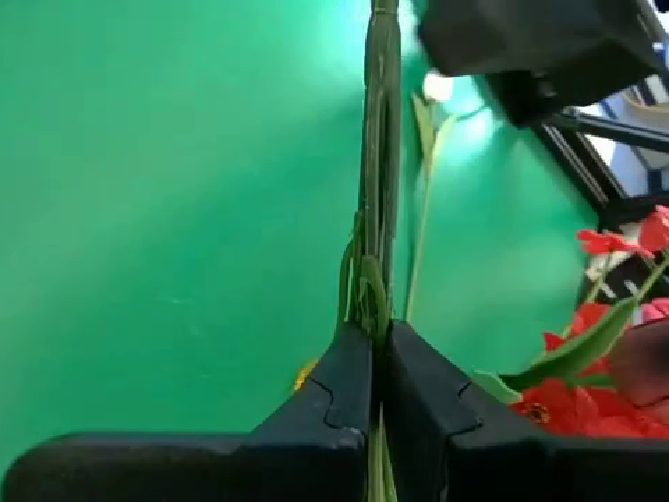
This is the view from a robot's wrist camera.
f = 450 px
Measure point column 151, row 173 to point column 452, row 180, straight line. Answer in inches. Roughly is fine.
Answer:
13 inches
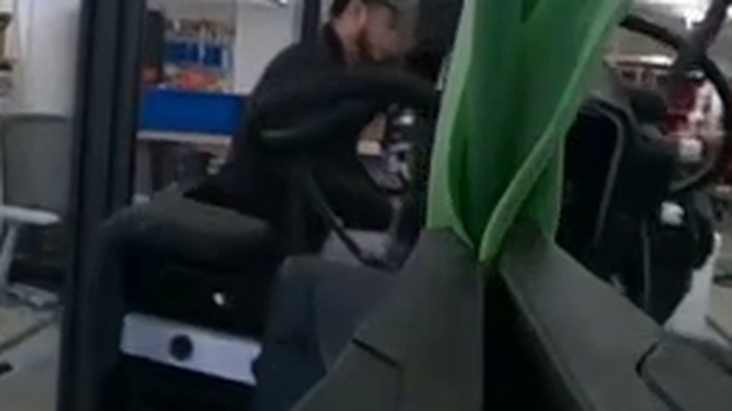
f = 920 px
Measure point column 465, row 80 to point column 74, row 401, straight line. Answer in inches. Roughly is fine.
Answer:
23 inches
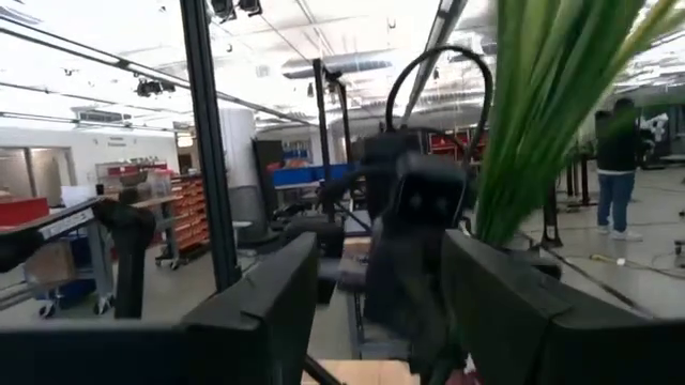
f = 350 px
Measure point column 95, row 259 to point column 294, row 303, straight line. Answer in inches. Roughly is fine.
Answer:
159 inches
